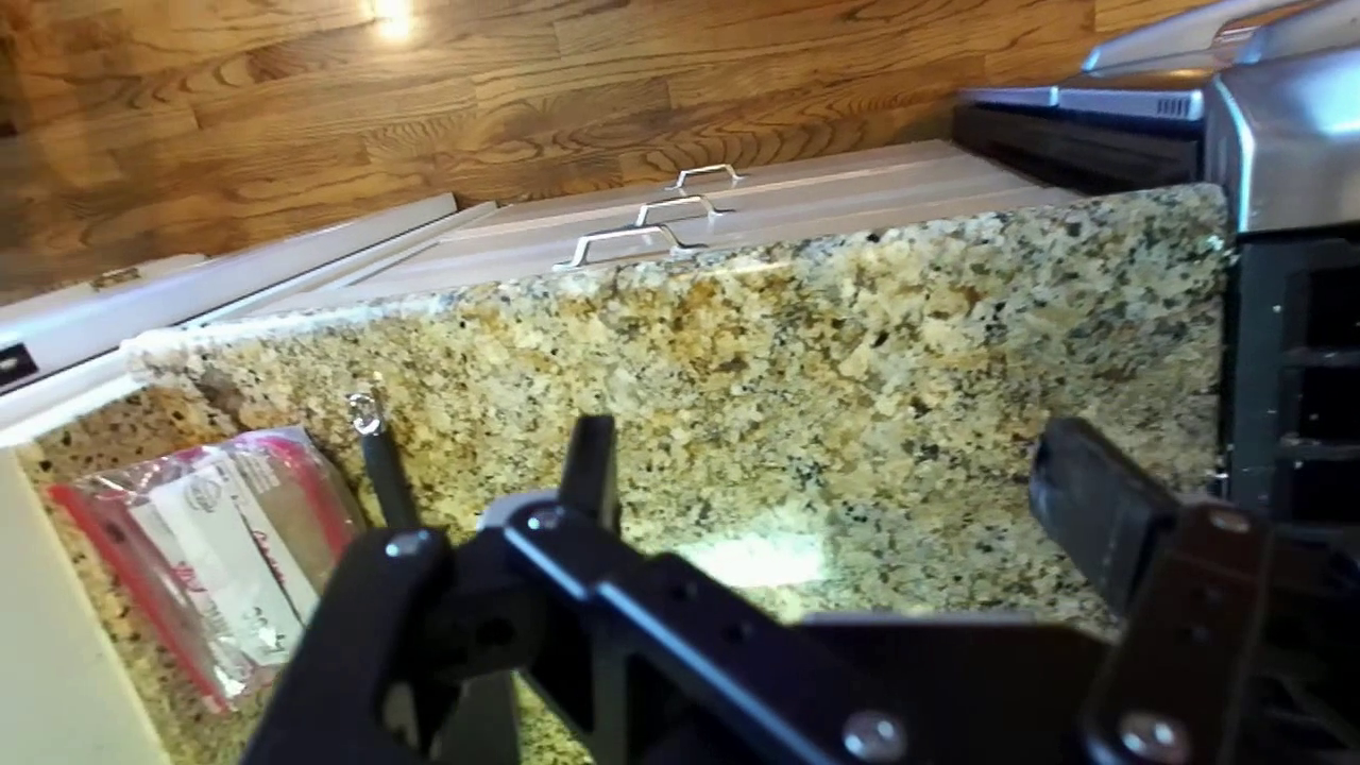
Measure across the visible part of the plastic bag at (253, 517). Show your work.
Actual size ≈ 16.4 cm
Edges: (137, 604), (329, 462)
Apparent size = sqrt((329 - 137)^2 + (604 - 462)^2) = 239 px
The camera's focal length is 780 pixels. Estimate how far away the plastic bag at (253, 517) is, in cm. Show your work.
Depth = focal length * actual size / apparent size = 780 * 16.4 / 239 = 53.5 cm
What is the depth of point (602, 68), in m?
1.385
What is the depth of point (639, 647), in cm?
8.9
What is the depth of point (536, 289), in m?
0.535
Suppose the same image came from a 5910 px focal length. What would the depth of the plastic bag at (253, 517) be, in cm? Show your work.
Depth = focal length * actual size / apparent size = 5910 * 16.4 / 239 = 405.5 cm
